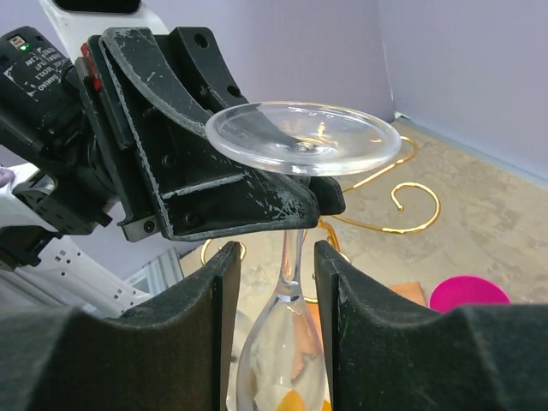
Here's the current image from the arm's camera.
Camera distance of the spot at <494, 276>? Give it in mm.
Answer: 552 mm
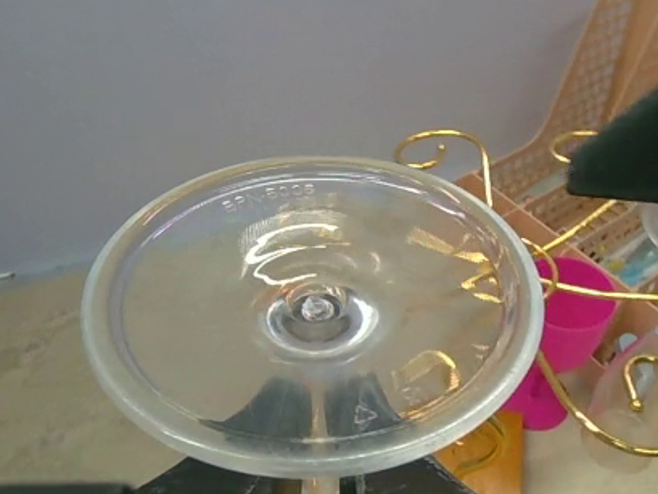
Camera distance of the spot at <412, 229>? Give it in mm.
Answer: 111 mm
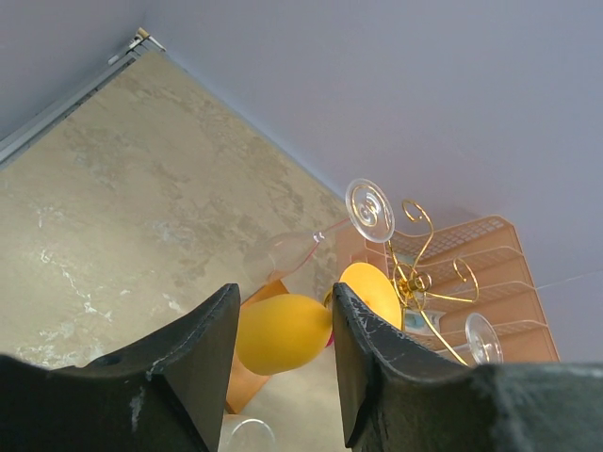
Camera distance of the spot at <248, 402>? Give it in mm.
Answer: 567 mm
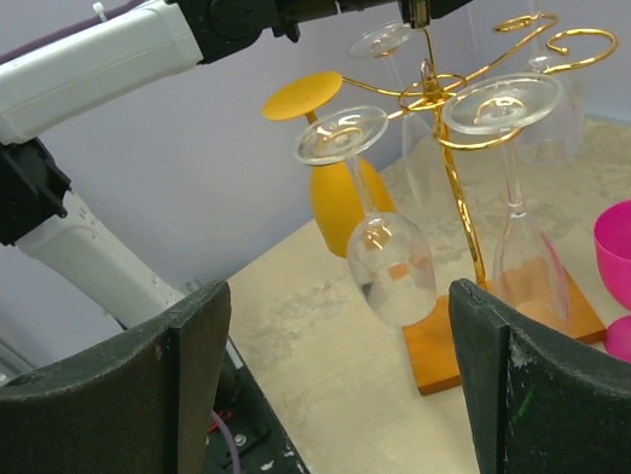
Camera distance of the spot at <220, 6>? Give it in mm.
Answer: 395 mm
